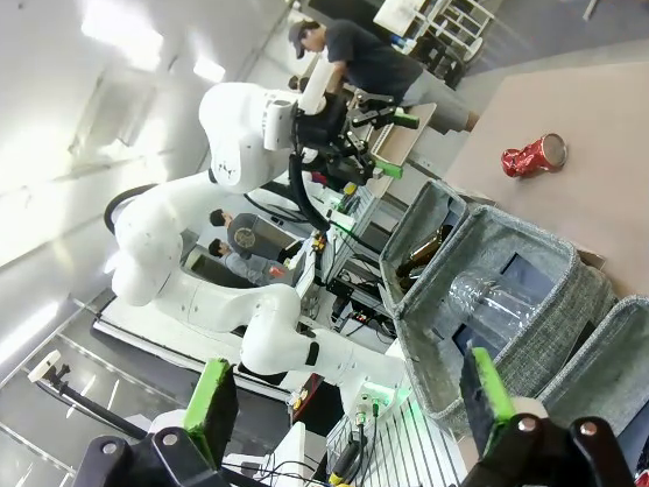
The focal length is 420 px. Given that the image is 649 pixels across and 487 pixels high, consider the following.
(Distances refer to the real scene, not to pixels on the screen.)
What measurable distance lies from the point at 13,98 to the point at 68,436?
257.1 centimetres

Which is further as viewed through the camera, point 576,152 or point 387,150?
point 387,150

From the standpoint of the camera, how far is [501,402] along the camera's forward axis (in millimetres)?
103

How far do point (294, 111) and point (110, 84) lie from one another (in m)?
2.767

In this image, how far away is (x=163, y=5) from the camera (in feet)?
8.899

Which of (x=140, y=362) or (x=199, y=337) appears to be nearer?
(x=140, y=362)

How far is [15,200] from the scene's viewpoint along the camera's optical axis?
2.246 meters

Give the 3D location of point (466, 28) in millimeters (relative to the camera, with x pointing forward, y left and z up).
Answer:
(4356, -1662, 2554)

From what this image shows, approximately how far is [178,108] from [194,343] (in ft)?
7.707

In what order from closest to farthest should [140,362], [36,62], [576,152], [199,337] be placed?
[576,152]
[36,62]
[140,362]
[199,337]

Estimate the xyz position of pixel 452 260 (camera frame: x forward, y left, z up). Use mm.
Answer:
(634, -199, -26)

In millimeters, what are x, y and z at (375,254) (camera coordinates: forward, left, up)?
(2447, -298, -64)

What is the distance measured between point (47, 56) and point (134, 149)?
1662 mm

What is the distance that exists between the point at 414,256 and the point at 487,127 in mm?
360

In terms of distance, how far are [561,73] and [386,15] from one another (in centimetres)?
403.4

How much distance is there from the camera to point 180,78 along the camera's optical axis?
11.937 feet

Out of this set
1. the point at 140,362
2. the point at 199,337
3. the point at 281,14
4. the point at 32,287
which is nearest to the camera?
the point at 32,287

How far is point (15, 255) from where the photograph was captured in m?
2.483

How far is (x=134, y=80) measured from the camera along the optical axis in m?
2.940

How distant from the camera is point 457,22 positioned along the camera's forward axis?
14.133ft

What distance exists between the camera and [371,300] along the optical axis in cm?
252.9

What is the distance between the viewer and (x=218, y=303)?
0.904 m

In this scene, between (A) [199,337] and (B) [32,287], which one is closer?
(B) [32,287]
